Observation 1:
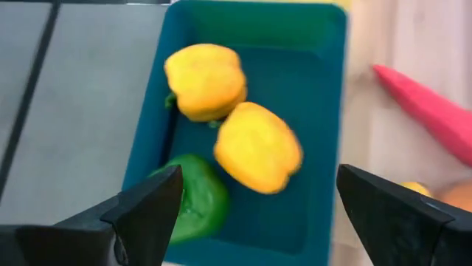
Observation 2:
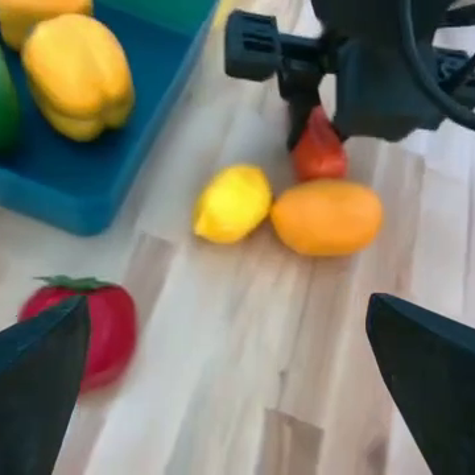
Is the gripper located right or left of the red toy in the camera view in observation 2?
Right
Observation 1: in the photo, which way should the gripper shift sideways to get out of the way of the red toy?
Left
